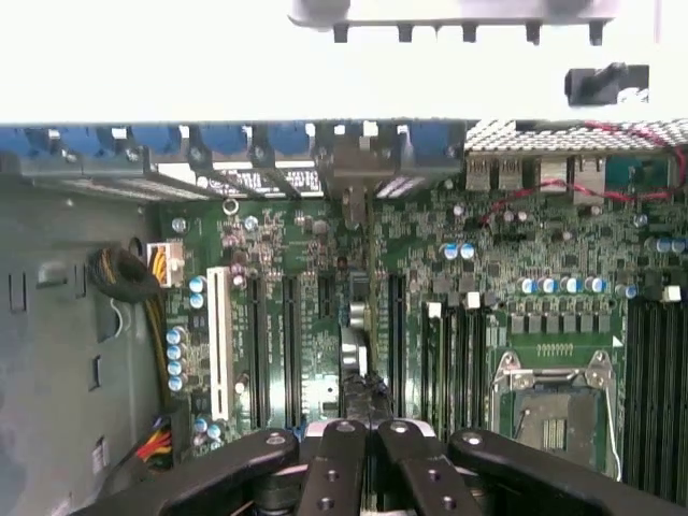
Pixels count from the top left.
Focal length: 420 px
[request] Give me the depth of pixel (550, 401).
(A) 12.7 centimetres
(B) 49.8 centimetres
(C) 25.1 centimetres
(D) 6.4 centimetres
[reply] C
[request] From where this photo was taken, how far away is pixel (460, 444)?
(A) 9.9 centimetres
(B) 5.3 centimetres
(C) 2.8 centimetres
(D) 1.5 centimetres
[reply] A
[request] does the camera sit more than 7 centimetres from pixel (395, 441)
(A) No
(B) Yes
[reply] B
